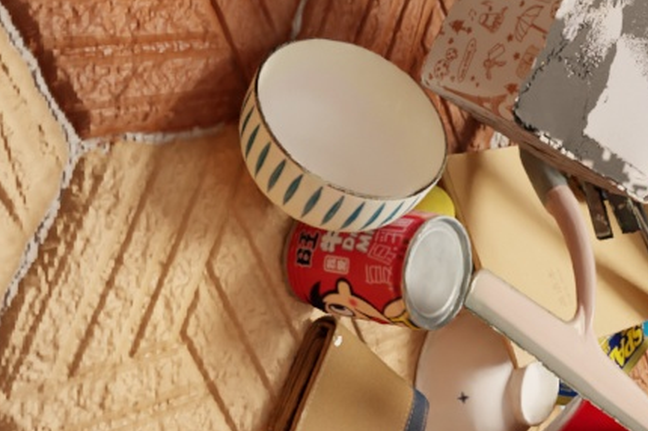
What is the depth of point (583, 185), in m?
1.046
